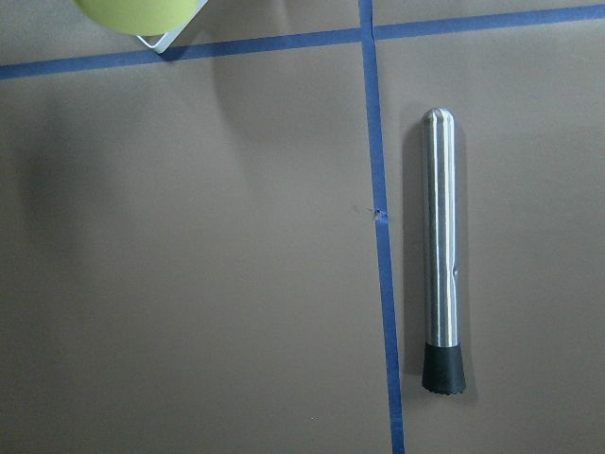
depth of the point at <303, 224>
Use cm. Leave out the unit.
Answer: 33.8
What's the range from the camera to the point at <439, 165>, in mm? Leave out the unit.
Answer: 318
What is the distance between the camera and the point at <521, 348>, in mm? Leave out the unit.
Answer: 345
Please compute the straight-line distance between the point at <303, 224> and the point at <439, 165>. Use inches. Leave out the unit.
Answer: 4.3
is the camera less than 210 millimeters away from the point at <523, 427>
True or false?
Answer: false
